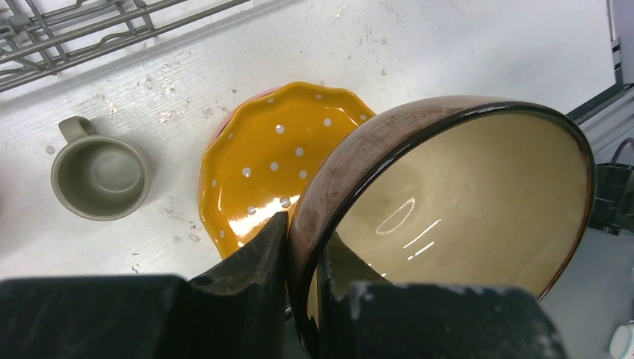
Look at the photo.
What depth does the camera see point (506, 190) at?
About 15.0 centimetres from the camera.
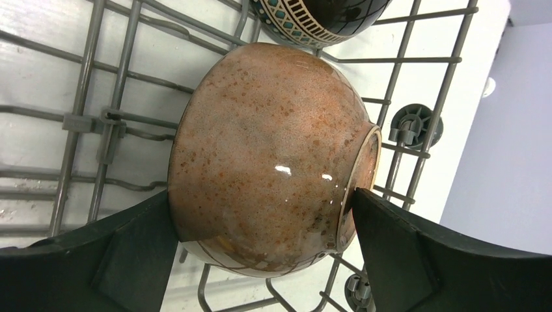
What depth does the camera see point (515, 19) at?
About 47.5 centimetres from the camera.
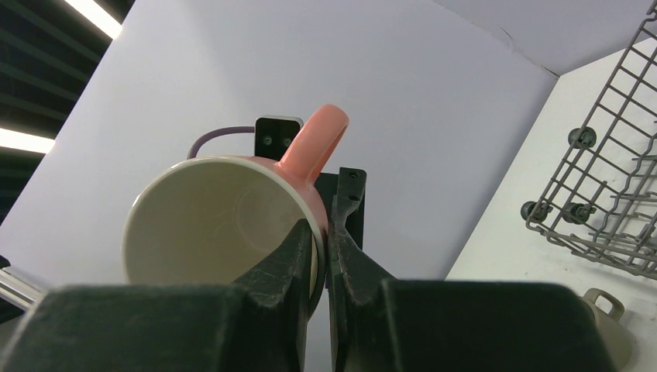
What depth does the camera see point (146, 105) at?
About 76.7 centimetres from the camera.
